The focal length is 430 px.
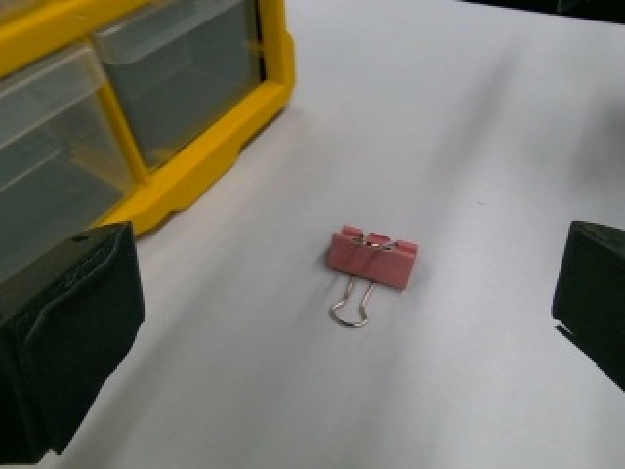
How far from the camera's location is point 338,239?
0.213 meters

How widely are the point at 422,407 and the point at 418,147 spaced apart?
17.2 cm

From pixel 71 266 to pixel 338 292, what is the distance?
0.154 m

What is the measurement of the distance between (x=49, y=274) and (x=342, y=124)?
0.844 feet

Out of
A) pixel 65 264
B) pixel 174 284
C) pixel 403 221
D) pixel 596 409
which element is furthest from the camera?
pixel 403 221

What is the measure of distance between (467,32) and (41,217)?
0.380 meters

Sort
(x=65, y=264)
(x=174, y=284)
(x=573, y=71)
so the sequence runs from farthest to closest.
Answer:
(x=573, y=71) > (x=174, y=284) > (x=65, y=264)

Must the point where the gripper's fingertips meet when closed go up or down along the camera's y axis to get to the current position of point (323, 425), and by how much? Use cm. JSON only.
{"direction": "down", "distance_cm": 7.6}

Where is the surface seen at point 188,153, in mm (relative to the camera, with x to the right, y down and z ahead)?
(-72, -47, 248)

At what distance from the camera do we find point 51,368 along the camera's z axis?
0.065 m

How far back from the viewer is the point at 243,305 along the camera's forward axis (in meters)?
0.210

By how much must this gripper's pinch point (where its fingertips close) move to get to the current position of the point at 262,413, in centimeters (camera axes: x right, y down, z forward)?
(-3.2, 7.3, 6.6)

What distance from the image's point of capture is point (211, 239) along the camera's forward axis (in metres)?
0.238

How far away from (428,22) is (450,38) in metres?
0.034

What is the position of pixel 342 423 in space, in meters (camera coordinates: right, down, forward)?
(0.013, 0.078, 0.174)

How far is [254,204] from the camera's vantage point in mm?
255

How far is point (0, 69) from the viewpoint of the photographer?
0.147 metres

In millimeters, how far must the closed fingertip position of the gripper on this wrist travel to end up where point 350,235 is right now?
104

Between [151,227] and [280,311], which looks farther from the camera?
[151,227]

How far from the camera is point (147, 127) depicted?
221 millimetres

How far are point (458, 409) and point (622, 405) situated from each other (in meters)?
0.070

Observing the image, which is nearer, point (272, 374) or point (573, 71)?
point (272, 374)

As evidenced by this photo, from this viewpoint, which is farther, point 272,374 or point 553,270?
point 553,270

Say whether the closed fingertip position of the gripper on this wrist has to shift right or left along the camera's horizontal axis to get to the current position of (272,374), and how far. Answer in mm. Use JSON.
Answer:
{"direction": "left", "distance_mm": 29}

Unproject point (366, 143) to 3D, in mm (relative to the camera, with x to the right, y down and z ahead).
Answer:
(37, -62, 290)

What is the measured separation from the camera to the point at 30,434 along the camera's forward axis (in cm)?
6.1

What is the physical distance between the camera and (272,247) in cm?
23.3
